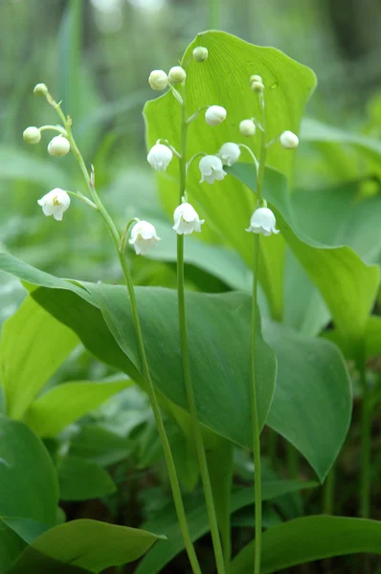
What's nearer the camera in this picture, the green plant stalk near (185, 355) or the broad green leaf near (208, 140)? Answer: The green plant stalk is the nearer one.
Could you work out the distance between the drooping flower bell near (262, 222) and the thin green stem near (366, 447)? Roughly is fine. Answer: Roughly 12 cm in a straight line.
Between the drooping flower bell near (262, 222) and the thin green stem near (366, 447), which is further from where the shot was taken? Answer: The thin green stem, by depth.
